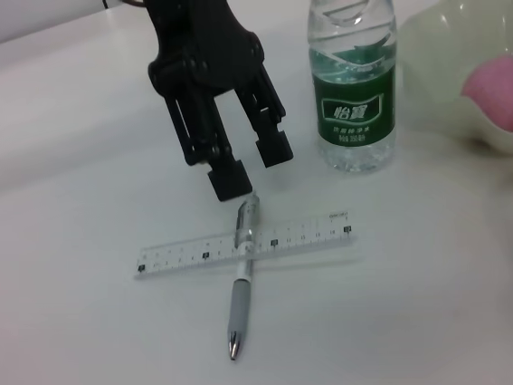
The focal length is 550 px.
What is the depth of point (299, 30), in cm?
62.5
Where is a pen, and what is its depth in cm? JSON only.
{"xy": [247, 221], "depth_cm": 39.7}
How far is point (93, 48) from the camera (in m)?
0.69
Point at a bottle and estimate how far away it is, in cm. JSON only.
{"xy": [352, 32], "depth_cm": 35.0}
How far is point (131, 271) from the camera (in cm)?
39.4
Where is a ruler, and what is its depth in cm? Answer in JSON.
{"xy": [289, 237], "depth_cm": 38.0}
